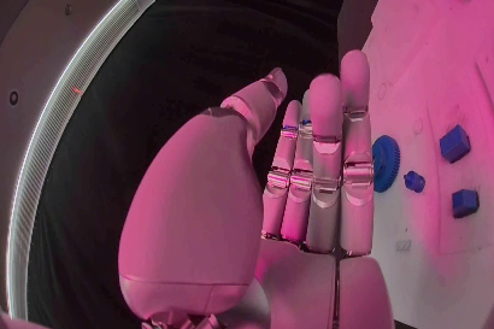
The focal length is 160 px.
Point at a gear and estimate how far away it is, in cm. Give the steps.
Pixel: (386, 162)
Endpoints: (386, 135), (386, 191)
Span in the image = 191 - 135 = 56 px
Actual span ~ 5.6 cm
Distance = focal length * actual span / span in the image = 160 * 5.6 / 56 = 16.0 cm
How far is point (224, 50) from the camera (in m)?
0.879
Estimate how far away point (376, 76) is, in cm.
22.5
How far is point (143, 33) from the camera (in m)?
1.017
